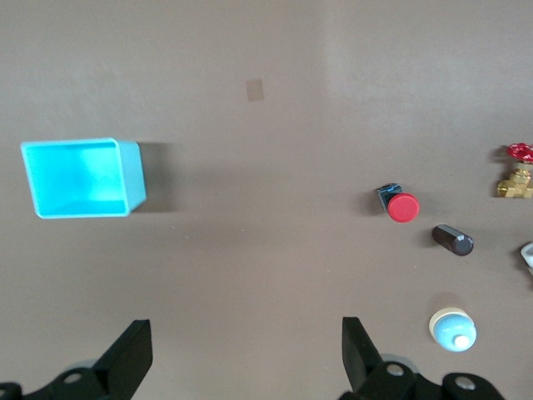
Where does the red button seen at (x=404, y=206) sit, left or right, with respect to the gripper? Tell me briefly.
I'd say right.

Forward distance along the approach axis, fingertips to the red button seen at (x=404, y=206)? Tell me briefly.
Roughly 0.247 meters ahead of the tips.

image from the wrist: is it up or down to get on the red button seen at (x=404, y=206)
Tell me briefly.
The answer is up.

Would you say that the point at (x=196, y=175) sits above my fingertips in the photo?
Yes.

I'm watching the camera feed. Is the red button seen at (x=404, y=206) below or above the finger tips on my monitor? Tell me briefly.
The red button seen at (x=404, y=206) appears above the finger tips in the 2D image.

